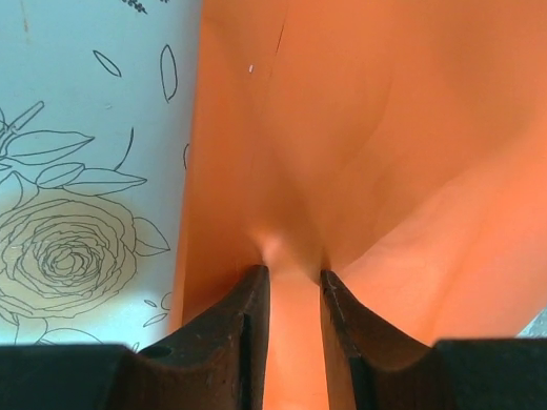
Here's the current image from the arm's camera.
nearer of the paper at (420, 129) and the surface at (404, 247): paper at (420, 129)
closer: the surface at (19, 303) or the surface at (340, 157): surface at (19, 303)
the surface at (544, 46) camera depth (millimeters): 147
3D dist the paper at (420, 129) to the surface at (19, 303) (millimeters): 134
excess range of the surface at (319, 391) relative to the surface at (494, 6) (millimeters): 64
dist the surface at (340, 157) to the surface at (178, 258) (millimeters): 61
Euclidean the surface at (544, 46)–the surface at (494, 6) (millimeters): 34
